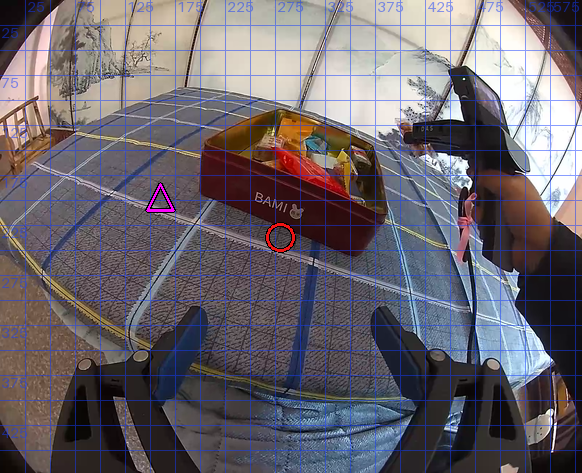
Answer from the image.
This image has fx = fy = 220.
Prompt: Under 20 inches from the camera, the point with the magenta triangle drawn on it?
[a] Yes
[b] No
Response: a

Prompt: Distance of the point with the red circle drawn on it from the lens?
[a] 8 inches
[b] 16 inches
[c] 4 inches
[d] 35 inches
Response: a

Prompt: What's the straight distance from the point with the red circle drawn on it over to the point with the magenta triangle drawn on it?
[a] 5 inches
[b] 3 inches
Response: a

